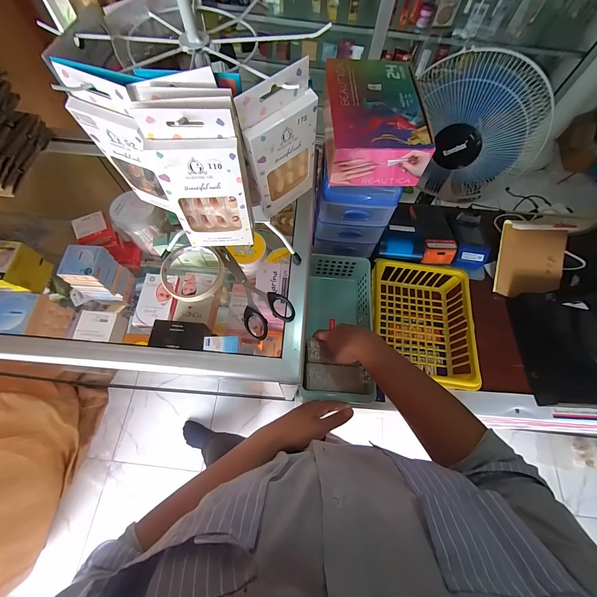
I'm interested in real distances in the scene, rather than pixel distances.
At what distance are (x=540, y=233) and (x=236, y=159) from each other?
73.8cm

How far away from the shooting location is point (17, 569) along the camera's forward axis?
91.0 cm

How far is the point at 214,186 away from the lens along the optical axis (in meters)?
0.241

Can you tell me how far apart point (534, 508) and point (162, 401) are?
1.380 meters

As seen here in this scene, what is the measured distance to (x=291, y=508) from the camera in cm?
21.4

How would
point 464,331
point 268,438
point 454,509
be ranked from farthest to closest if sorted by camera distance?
point 464,331 > point 268,438 > point 454,509

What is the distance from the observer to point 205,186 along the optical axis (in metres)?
0.240

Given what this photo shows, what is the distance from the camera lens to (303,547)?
0.189 meters

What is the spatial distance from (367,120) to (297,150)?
210 mm

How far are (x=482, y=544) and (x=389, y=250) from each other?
516 millimetres

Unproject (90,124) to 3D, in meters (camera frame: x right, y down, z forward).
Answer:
(-0.176, -0.147, 0.237)

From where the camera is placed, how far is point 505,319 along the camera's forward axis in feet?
2.123

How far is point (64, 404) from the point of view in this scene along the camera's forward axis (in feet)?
3.767

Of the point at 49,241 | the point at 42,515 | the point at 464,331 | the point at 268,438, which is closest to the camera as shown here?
the point at 268,438

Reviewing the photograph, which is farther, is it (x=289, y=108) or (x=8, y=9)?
(x=8, y=9)

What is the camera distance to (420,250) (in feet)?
2.027

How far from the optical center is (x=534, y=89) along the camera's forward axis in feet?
2.240

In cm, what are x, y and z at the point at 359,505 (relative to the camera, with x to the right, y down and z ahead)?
(4.8, 16.2, 21.9)

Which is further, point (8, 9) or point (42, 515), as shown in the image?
point (42, 515)

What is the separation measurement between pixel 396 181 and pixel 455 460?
389 mm

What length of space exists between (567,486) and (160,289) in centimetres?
170.8

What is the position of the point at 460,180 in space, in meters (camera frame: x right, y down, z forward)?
(0.949, -0.693, 1.648)

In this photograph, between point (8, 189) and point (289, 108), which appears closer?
point (289, 108)
